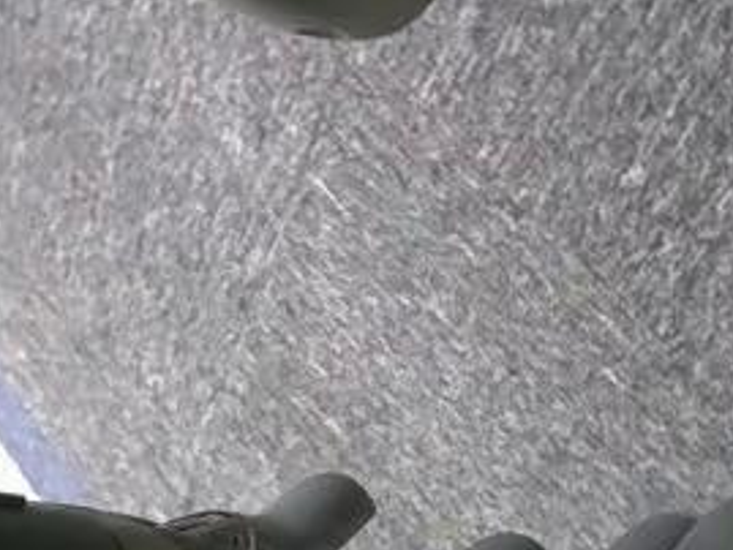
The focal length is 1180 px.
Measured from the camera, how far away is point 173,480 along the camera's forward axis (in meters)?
1.24

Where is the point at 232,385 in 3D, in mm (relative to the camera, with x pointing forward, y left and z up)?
(1116, 122, -106)

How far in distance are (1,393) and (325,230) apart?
663 mm

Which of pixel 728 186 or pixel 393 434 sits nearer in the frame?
pixel 728 186

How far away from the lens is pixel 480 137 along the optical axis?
2.709 feet

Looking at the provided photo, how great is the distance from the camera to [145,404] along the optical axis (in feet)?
4.06

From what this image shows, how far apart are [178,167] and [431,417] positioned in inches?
13.28

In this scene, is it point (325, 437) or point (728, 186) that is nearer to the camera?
point (728, 186)

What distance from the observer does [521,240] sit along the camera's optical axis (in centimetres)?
82.3

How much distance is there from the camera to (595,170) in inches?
30.08

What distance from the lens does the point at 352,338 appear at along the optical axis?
977mm

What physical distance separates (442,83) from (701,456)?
31.4cm

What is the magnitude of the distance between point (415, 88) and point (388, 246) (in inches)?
5.02

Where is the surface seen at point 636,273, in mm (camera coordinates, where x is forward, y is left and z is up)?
(760, -178, 1)

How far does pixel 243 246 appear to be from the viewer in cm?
104.7

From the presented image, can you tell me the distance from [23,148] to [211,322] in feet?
1.01

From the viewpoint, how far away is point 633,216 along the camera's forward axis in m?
0.75

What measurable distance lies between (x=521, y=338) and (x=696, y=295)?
15.3 cm

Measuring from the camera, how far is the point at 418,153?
87.2cm

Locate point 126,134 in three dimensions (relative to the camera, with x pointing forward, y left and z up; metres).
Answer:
(1.125, 0.217, 0.126)
